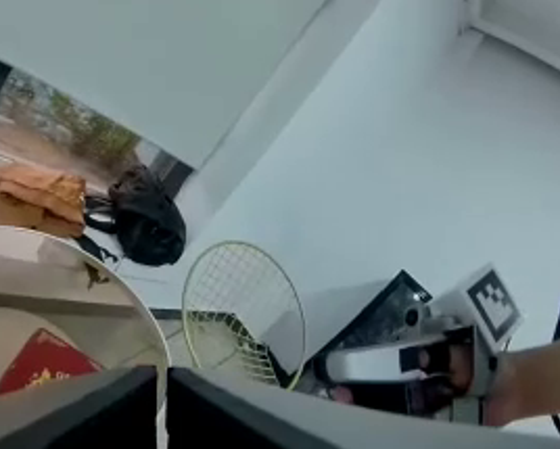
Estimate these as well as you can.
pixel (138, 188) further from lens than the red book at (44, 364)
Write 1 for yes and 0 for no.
1

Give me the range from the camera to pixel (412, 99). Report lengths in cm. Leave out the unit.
205

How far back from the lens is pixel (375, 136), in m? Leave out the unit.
1.92

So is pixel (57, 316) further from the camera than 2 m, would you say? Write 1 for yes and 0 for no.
0

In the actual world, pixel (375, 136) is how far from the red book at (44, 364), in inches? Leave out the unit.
77

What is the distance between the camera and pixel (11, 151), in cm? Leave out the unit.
87

